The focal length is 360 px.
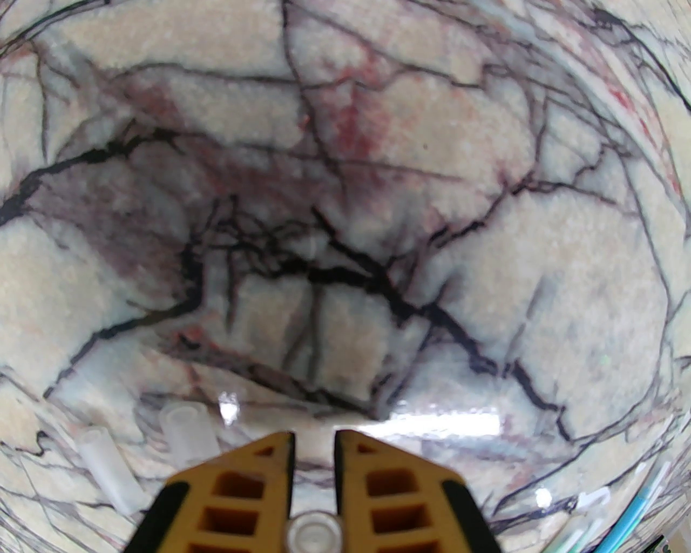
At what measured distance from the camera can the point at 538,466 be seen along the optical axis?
0.348 feet

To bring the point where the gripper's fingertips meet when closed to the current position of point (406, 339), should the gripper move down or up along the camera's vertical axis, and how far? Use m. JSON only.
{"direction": "up", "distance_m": 0.025}

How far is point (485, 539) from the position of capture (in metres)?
0.039

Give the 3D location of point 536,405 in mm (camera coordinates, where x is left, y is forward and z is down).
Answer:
(-79, 101, 49)

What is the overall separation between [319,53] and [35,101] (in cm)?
9.9

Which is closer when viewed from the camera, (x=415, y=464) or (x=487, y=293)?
(x=415, y=464)

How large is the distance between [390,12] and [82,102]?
0.097 metres

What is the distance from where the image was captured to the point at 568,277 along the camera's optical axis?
3.65 inches

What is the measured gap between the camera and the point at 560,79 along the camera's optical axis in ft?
0.269

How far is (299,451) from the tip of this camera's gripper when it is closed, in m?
0.018

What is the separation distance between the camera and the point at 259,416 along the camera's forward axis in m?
0.101

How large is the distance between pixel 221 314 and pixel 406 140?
67 millimetres

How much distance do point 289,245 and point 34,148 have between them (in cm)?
9.5

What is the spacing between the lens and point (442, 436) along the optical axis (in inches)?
4.02

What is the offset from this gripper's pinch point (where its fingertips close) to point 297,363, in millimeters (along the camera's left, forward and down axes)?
(-1, 6, -18)

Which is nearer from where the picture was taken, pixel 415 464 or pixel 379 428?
pixel 415 464

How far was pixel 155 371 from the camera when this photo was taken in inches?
3.91

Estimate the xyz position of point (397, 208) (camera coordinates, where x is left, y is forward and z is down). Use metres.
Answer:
(-0.021, 0.090, -0.015)

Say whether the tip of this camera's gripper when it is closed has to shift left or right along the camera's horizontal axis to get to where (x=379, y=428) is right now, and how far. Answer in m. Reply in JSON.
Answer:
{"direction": "right", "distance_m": 0.025}

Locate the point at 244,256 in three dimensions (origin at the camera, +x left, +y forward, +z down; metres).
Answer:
(0.018, 0.093, -0.002)

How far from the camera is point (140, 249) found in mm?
93

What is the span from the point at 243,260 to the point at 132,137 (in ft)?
0.158

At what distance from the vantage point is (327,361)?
9.8 centimetres

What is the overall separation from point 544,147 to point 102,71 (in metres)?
0.137
